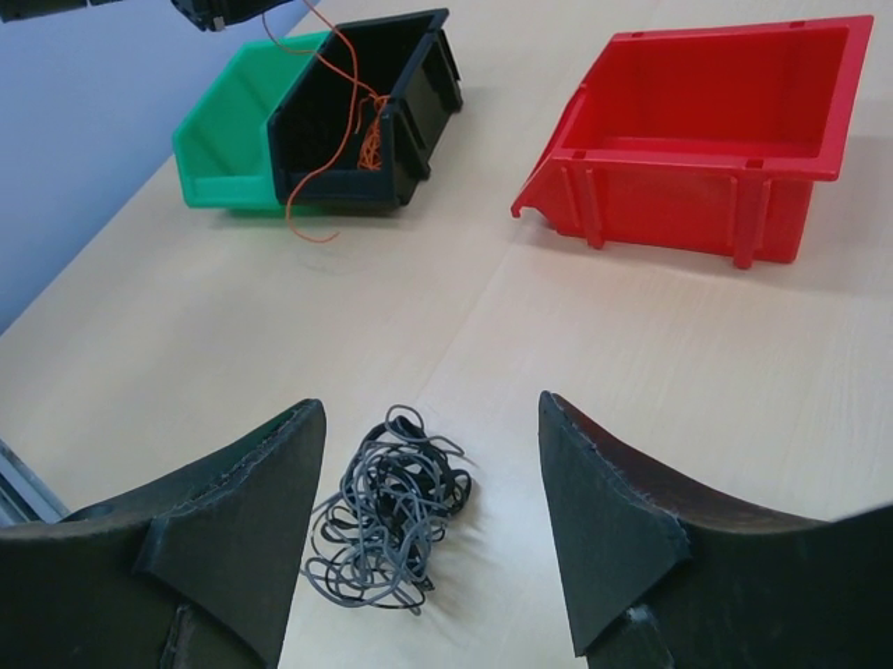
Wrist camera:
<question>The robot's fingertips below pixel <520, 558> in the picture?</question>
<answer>no</answer>
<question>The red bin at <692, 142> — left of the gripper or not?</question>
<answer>no</answer>
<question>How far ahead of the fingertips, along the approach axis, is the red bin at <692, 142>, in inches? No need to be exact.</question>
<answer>roughly 11 inches</answer>
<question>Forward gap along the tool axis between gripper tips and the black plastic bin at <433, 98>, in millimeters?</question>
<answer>roughly 378 millimeters</answer>
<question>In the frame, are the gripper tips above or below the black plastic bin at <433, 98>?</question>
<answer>below</answer>
